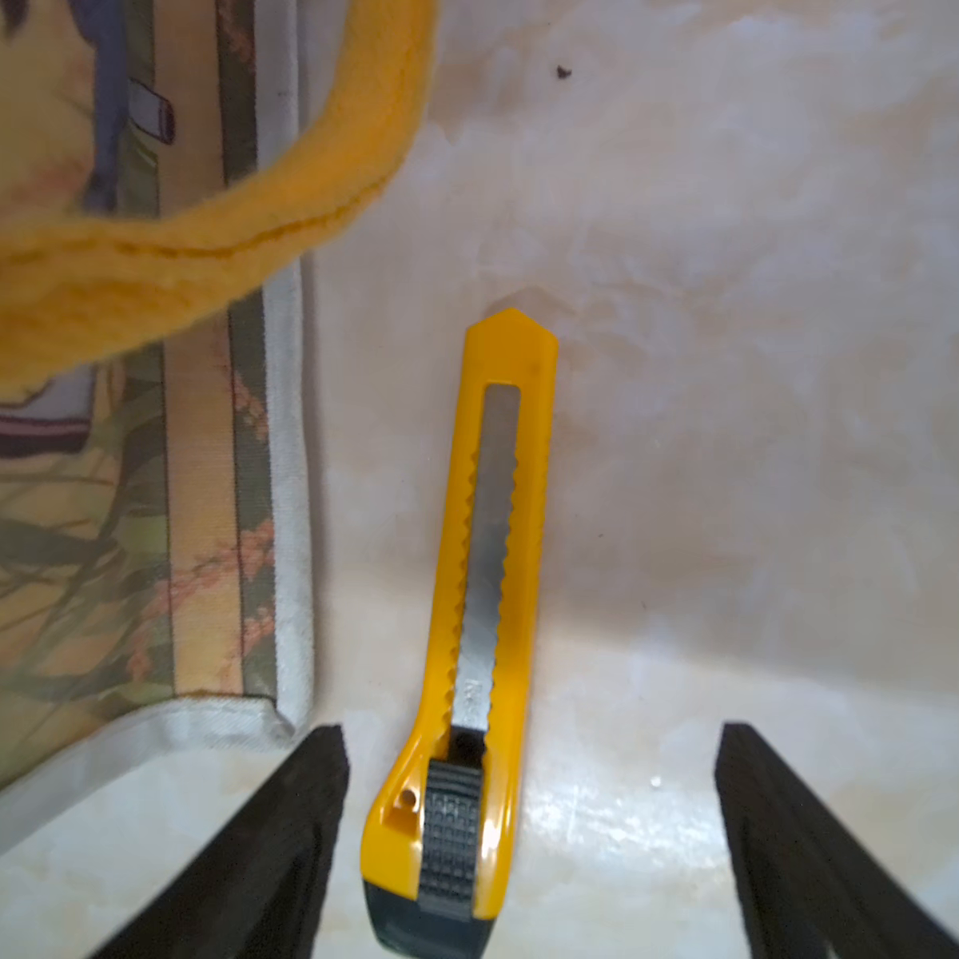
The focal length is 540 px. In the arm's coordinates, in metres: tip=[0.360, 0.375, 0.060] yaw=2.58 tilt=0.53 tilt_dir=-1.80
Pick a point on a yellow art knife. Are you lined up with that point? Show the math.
Yellow art knife: pixel (496, 580)
Going straight down, the gripper lands at: (566, 678)
Offset right in the image ~ -0.016 m
Offset up in the image ~ 0.024 m
Image right, in the arm's axes = (cos(yaw), sin(yaw)) = (cos(2.58), sin(2.58)) = (-0.846, 0.533)
Image up, in the arm's axes = (-sin(yaw), cos(yaw)) = (-0.533, -0.846)
Move = offset right * image right + offset up * image up = -0.016 * (-0.846, 0.533) + 0.024 * (-0.533, -0.846) = (0.001, -0.029) m
New position = tip + move = (0.360, 0.375) + (0.001, -0.029) = (0.361, 0.346) m
Distance to move = sqrt(0.001**2 + (-0.029)**2) = 0.029 m
Lined up (within 0.02 m)? 0.029 >= 0.02, so no
